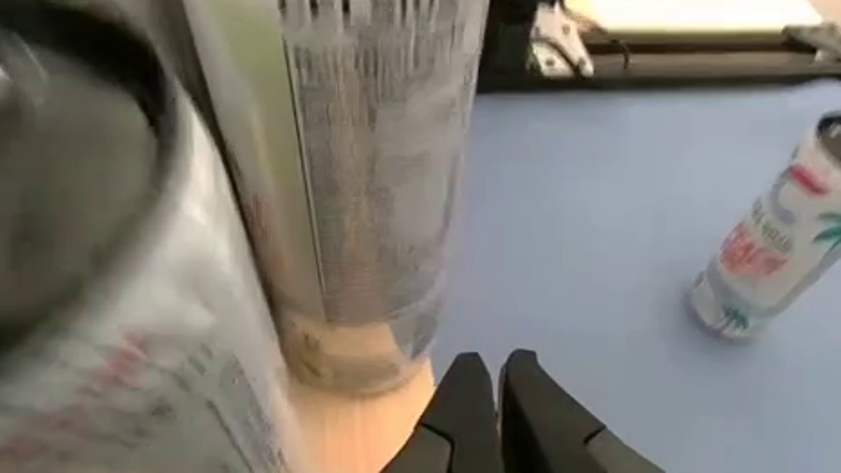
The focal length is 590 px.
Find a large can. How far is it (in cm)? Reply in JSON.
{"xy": [838, 188], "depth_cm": 29.1}
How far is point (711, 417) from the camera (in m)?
0.39
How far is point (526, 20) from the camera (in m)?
0.53
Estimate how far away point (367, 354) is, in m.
0.18
